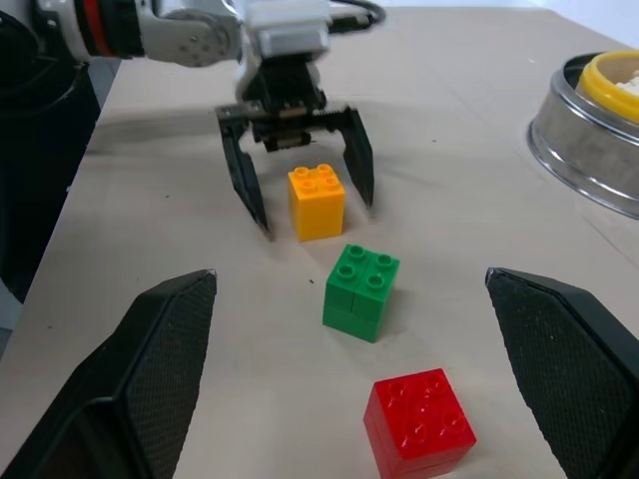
how far away is the red cube at pixel (419, 420) from the camera in this shot
I need it in centimetres.

15.2 cm.

Planning a pinch grasp on the orange-yellow cube at pixel (317, 203): how wide is it (centimetres)?

Something like 3.9 cm.

length the green cube at pixel (359, 292) please
I need it in centimetres.

Roughly 4.6 cm at its longest.

Grasp planning: width of the green cube at pixel (359, 292) (centimetres)?

Something like 3.0 cm.

Of the two, the orange-yellow cube at pixel (317, 203) and the green cube at pixel (359, 292), which is closest to the camera?

The green cube, it seems.

